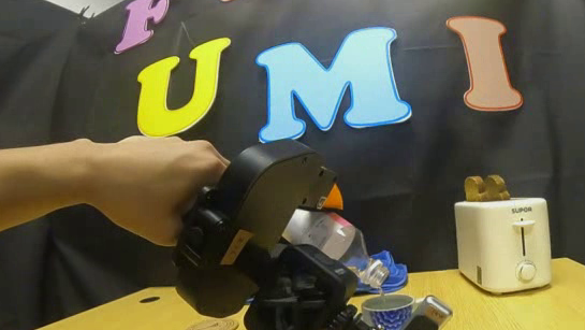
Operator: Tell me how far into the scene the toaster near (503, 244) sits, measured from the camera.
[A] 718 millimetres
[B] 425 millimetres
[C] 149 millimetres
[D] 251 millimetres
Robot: B
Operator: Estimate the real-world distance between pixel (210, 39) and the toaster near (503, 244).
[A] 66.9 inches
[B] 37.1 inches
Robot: B
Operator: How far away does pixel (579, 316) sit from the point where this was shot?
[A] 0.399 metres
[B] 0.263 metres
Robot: B
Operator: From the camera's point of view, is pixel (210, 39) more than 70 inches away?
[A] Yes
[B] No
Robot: B
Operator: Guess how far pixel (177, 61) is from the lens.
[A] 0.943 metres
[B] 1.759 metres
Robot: A
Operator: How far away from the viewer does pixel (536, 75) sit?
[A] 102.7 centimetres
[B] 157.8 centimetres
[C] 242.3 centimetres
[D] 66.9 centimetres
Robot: D
